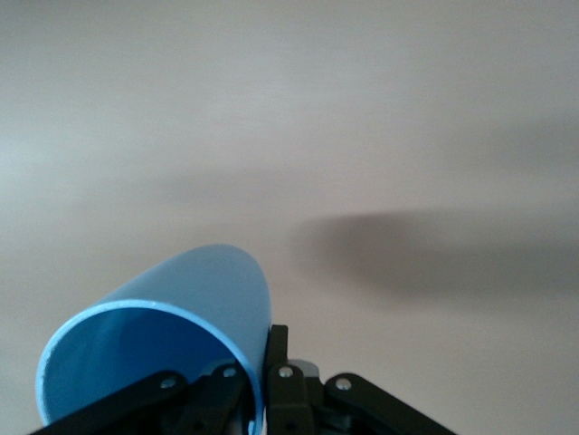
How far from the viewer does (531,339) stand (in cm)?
25.4

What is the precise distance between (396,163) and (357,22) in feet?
0.327

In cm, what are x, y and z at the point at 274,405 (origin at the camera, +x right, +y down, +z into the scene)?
(-0.5, 5.1, 9.4)

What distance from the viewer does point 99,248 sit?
1.334 ft

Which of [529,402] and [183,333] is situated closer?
[183,333]

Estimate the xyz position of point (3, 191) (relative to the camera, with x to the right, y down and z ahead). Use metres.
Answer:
(-0.369, -0.035, 0.443)

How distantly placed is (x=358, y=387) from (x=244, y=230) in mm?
226

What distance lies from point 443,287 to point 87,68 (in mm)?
376

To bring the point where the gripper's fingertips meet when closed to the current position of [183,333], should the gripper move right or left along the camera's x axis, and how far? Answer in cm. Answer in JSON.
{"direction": "left", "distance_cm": 4.6}

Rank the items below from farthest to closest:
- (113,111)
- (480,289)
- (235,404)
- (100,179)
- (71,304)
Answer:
1. (71,304)
2. (100,179)
3. (113,111)
4. (480,289)
5. (235,404)

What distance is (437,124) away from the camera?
0.235 m

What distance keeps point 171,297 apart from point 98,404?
35 millimetres

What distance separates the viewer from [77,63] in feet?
1.104

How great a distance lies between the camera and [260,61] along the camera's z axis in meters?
0.268

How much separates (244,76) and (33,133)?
27.6 centimetres

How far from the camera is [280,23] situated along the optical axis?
0.254 metres

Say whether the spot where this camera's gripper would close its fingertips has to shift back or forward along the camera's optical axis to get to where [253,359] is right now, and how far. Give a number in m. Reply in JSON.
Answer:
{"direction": "back", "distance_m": 0.045}

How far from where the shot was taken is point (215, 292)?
13.4 cm

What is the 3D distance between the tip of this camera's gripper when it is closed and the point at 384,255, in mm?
145

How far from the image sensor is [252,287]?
18.3 centimetres

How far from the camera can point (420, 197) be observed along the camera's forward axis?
0.834ft

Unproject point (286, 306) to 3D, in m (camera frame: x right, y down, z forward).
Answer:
(-0.005, 0.082, 0.329)

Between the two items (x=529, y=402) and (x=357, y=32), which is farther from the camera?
(x=529, y=402)

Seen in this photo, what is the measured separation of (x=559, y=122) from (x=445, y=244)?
103 mm

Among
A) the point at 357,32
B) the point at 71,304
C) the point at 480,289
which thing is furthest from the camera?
the point at 71,304

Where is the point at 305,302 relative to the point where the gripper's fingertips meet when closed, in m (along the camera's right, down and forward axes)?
(0.023, 0.016, 0.156)
